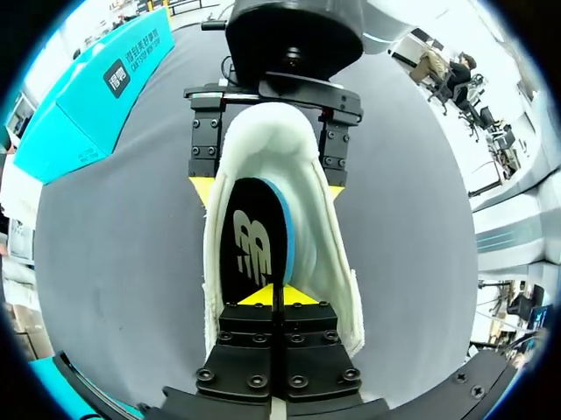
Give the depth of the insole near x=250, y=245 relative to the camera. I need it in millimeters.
Estimated at 114 millimeters.
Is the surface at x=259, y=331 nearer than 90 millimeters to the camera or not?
Yes.
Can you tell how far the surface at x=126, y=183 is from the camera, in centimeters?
Roughly 17.1 centimeters.
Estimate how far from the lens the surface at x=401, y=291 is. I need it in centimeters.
Estimated at 17.8 centimeters.
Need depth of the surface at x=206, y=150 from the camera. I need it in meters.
0.121 meters or so.
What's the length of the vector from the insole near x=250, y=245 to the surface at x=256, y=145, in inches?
About 2.4 inches.
